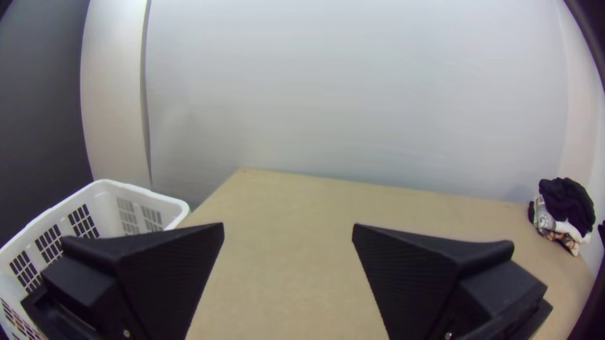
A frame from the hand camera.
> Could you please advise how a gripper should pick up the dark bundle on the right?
Pinch a raised fold of the soft fabric from above and lift slowly so that the layers underneath aren't dragged along.
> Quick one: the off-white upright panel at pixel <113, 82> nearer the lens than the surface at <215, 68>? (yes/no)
no
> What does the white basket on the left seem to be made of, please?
White plastic
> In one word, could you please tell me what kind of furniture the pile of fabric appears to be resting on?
Table
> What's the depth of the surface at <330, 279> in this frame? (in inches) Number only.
10.7
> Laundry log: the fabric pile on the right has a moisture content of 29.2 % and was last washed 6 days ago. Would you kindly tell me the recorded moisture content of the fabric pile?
29.2 %
